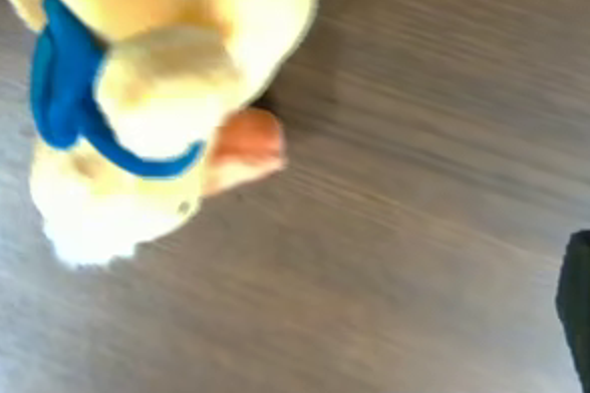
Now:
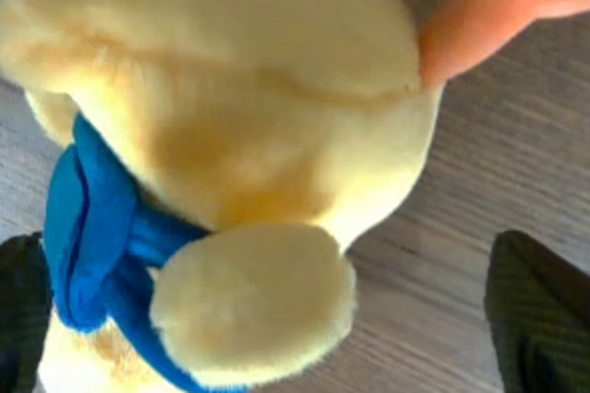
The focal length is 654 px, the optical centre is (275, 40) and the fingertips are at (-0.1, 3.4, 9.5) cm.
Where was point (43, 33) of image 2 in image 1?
out of view
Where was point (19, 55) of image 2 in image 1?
out of view
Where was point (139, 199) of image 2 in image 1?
[91, 41]
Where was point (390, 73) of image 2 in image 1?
out of view
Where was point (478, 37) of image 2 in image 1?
out of view
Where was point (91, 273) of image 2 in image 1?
[61, 100]
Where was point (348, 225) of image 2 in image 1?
[251, 55]
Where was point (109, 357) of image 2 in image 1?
[86, 175]
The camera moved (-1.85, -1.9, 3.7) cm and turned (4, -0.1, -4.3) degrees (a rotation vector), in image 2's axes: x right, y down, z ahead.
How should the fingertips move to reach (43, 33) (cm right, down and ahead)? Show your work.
Match in image 1: out of view, so can't triangulate
Estimated depth ≈ 10.2 cm
Right of the camera = (x - centre x) * depth / focal length = (43 - 275) * 10.2 / 654 = -3.6 cm
Down from the camera = (y - centre y) * depth / focal length = (33 - 40) * 10.2 / 654 = -0.1 cm
Offset = (right, down, depth) - fingertips = (-3.6, -0.1, 10.2) - (-0.1, 3.4, 9.5) = (-3.5, -3.5, 0.7) cm
Between the fingers? no
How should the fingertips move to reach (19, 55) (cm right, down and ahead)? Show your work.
Match in image 1: out of view, so can't triangulate
Estimated depth ≈ 10.5 cm
Right of the camera = (x - centre x) * depth / focal length = (19 - 275) * 10.5 / 654 = -4.1 cm
Down from the camera = (y - centre y) * depth / focal length = (55 - 40) * 10.5 / 654 = 0.2 cm
Offset = (right, down, depth) - fingertips = (-4.1, 0.2, 10.5) - (-0.1, 3.4, 9.5) = (-4.0, -3.2, 1.0) cm
Between the fingers? no
